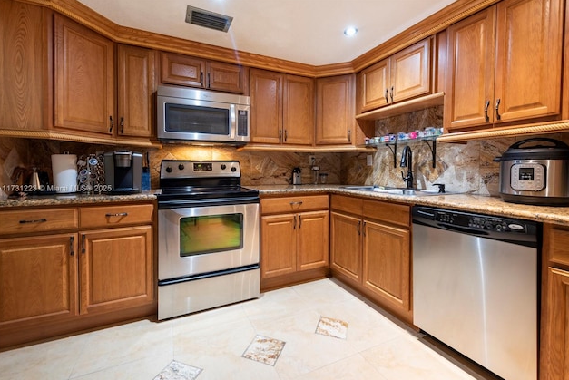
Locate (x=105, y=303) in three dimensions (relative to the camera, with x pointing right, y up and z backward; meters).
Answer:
(-1.29, -0.82, -1.93)

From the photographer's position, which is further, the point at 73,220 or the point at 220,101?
the point at 220,101

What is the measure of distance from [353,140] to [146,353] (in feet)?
8.51

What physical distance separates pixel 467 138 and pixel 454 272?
0.93m

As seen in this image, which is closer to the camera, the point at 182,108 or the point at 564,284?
the point at 564,284

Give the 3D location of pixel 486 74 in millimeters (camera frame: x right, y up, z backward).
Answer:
(1312, 747, -1721)

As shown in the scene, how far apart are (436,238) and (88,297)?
2.39 meters

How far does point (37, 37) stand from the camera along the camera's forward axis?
1791 mm

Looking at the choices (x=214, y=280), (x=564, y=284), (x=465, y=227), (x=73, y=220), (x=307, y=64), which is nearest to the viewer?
(x=564, y=284)

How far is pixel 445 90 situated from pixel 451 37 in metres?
0.37

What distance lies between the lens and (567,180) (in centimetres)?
137

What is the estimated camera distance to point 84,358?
1.65 m

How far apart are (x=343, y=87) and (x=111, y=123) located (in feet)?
7.56

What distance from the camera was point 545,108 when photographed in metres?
1.46

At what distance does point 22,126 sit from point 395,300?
289 cm

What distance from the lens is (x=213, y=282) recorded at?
7.33 feet

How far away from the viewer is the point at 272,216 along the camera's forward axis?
251 centimetres

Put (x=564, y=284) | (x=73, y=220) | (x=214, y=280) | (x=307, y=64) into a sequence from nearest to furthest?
(x=564, y=284) → (x=73, y=220) → (x=214, y=280) → (x=307, y=64)

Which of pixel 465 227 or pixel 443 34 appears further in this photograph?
pixel 443 34

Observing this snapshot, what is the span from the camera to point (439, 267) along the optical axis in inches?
66.2

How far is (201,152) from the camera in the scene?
2.82 meters

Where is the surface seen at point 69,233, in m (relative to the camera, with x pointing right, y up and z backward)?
(-1.45, -0.29, -1.81)

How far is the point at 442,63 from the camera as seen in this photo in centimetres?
202
